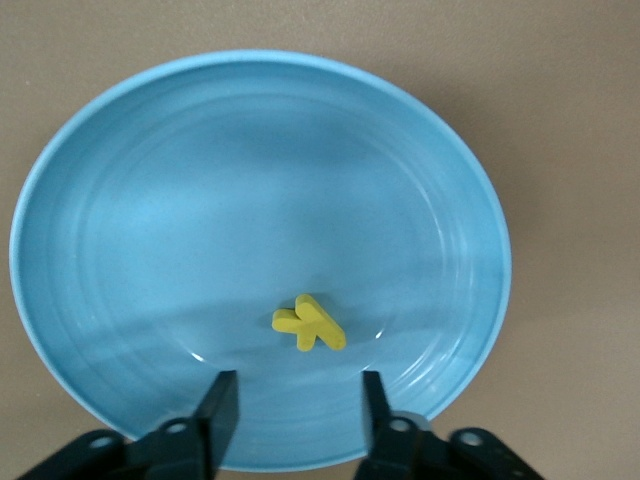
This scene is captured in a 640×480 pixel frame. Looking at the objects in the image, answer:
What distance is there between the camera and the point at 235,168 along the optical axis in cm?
15.3

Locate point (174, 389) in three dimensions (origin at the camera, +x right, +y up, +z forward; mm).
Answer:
(-73, -72, 190)

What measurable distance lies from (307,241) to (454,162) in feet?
0.22

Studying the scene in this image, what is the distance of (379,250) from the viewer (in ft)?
0.57

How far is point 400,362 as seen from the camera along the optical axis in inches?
7.70

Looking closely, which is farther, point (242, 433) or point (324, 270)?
point (242, 433)

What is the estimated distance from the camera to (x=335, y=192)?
0.525 feet

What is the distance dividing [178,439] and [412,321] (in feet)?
0.39

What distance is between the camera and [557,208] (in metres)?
0.17

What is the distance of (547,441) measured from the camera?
0.809 ft

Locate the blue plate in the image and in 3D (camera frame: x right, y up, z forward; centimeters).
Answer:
[151,219], at (-7.1, 1.0, 15.9)

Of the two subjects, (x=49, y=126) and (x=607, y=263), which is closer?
(x=49, y=126)

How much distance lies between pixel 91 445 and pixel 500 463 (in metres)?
0.11

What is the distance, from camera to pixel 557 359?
0.709ft

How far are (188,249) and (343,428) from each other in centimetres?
12.2

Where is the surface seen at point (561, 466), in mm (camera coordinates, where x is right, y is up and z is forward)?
(160, -149, 258)

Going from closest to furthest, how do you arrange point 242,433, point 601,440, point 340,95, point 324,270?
point 340,95, point 324,270, point 242,433, point 601,440

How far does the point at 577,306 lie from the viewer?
201mm
